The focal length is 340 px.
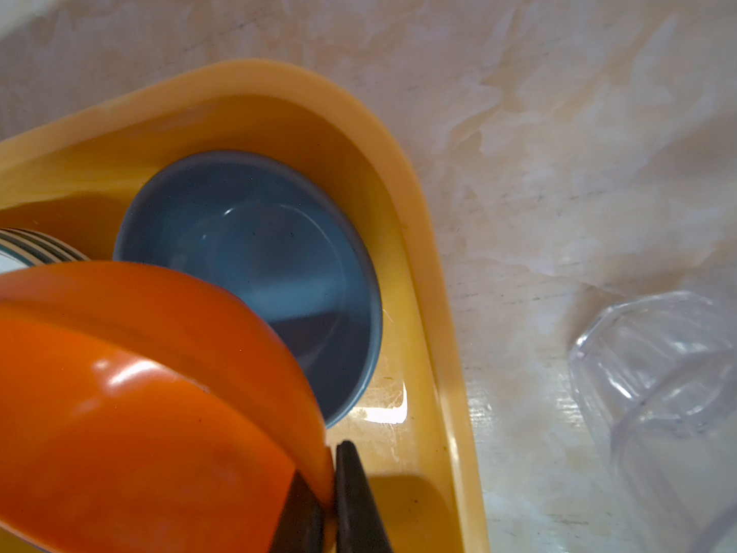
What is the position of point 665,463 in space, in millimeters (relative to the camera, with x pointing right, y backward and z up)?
(134, -177, -80)

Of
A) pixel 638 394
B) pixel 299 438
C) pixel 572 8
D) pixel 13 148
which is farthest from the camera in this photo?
pixel 638 394

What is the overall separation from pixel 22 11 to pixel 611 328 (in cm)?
32.0

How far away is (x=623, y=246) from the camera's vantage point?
0.499ft

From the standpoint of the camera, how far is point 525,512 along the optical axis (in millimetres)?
197

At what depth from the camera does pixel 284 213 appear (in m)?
0.154

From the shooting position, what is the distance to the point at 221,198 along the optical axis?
0.141 metres

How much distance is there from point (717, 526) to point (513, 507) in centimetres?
8.5

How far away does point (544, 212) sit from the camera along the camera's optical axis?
0.499 ft

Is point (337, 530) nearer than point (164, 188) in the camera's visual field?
Yes

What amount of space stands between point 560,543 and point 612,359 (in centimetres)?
10.3

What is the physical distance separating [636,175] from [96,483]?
0.224 metres

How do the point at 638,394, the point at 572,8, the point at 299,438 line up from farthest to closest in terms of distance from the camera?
the point at 638,394, the point at 572,8, the point at 299,438

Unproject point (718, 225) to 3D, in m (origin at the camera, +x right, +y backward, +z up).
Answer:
(0.131, -0.146, 0.018)

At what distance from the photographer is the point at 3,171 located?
10.2 centimetres

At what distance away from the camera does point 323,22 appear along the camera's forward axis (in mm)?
140

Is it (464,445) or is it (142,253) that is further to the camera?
(142,253)

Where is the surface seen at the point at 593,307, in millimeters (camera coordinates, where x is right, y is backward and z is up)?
(95, -161, -12)

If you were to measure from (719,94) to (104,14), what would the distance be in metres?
0.258

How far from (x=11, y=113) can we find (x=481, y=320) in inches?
10.89

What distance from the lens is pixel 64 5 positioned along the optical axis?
15.0 centimetres

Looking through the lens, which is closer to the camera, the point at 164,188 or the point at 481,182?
the point at 164,188

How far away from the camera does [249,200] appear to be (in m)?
0.147
